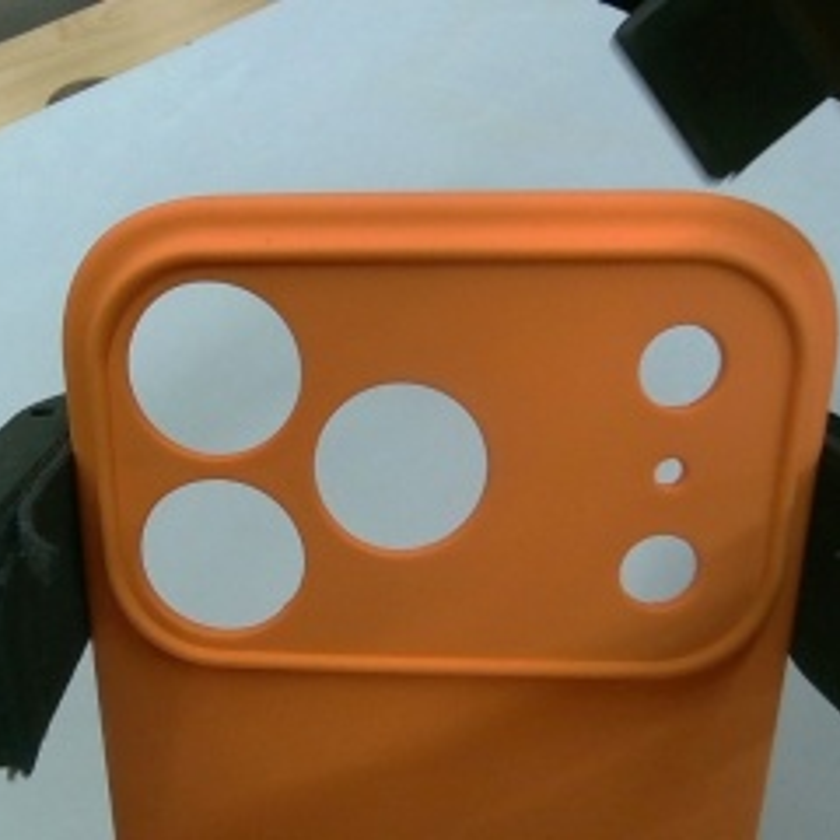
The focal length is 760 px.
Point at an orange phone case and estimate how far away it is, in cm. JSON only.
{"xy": [463, 698], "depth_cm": 8.5}
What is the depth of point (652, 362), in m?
0.268
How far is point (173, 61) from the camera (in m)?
0.381
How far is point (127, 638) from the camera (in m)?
0.086
